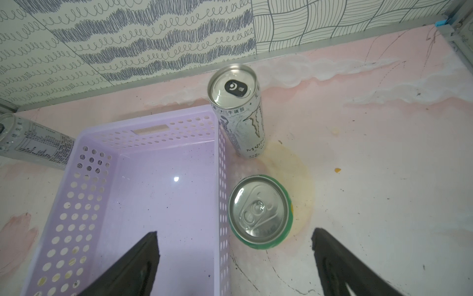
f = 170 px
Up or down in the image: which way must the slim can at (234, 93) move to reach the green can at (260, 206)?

Down

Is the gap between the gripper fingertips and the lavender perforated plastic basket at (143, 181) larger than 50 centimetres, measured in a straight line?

No

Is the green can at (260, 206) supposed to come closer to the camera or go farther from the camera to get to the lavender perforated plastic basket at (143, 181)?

Farther

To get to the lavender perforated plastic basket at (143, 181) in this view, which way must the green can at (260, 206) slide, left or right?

Left

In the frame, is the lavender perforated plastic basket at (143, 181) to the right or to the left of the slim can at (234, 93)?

Left

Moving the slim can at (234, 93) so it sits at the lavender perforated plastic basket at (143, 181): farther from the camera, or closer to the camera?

Farther

